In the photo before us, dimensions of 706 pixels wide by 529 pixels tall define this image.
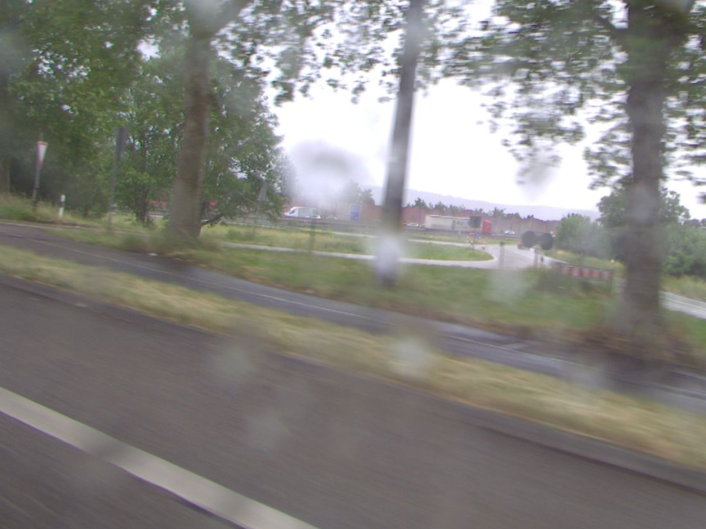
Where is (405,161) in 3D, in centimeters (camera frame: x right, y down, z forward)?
(116, -217, 1447)

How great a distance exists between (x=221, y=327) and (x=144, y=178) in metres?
65.1

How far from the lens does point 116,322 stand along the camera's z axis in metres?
8.24

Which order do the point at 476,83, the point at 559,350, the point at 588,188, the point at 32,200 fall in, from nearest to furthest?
the point at 476,83 < the point at 559,350 < the point at 588,188 < the point at 32,200

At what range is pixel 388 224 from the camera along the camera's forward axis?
47.8 feet

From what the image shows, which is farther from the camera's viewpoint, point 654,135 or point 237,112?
point 237,112

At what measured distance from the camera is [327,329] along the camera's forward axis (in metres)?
8.02

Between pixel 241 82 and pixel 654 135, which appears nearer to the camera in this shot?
pixel 654 135

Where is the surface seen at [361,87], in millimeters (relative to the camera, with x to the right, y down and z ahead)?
(302, -5067, 19913)

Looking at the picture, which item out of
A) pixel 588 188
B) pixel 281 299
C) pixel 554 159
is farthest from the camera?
pixel 588 188

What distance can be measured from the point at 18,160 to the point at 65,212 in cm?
661

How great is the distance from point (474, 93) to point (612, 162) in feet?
31.6

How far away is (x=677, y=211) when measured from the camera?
68.2 meters

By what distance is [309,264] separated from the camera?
19563 millimetres

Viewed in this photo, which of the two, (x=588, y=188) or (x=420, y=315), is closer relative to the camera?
(x=420, y=315)

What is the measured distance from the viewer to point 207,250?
53.3ft

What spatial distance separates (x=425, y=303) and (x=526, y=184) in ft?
12.8

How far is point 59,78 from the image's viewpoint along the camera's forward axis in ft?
105

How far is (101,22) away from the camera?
17.0 meters

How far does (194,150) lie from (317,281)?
4.35m

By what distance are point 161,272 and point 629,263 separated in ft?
27.8

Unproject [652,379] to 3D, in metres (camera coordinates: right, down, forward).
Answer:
(3.62, 1.35, 7.70)

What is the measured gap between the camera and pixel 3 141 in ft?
104
